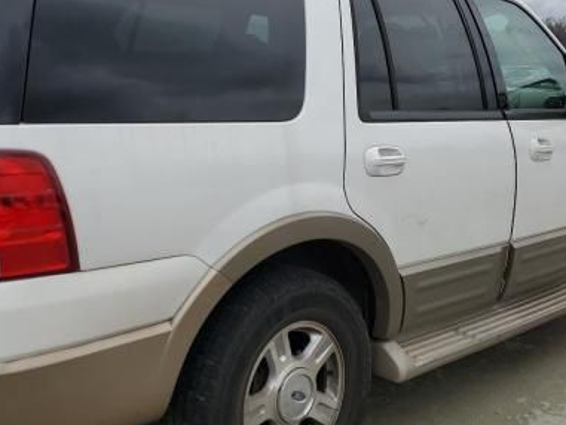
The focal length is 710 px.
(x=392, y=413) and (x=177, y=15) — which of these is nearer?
(x=177, y=15)

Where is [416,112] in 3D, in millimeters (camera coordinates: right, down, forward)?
(514, -390, 2820)

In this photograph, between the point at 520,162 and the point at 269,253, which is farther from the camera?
the point at 520,162

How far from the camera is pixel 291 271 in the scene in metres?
2.42

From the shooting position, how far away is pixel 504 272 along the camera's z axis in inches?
130

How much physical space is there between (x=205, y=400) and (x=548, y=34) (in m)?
2.75

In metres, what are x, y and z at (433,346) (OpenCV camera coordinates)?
(0.60, 0.54, 2.97)

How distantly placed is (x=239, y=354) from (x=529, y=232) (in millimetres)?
1765

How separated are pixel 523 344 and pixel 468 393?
32.6 inches

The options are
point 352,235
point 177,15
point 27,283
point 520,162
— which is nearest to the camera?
point 27,283

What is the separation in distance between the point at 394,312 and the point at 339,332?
33cm

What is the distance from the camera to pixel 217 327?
2207 mm

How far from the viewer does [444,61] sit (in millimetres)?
3073

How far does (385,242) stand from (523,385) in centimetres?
146

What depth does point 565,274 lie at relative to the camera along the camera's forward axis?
3774 mm

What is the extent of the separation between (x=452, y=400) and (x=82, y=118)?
2.37 meters

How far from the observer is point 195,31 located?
2.14 m

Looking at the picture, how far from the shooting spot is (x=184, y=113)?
2.05 metres

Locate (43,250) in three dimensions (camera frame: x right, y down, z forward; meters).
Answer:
(-0.60, 0.10, 1.75)

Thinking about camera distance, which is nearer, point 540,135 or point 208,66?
point 208,66

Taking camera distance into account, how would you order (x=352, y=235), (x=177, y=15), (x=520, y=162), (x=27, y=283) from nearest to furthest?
(x=27, y=283), (x=177, y=15), (x=352, y=235), (x=520, y=162)

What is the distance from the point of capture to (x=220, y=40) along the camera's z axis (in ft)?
7.21

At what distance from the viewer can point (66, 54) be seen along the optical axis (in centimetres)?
181
